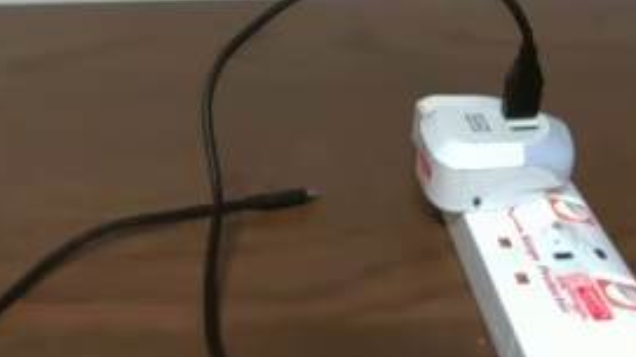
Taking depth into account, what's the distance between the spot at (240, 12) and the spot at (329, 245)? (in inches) 11.0
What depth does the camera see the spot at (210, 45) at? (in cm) 54.2
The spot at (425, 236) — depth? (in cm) 37.8
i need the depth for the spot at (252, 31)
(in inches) 22.0
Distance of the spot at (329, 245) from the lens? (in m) 0.371
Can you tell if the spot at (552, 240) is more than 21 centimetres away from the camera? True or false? true
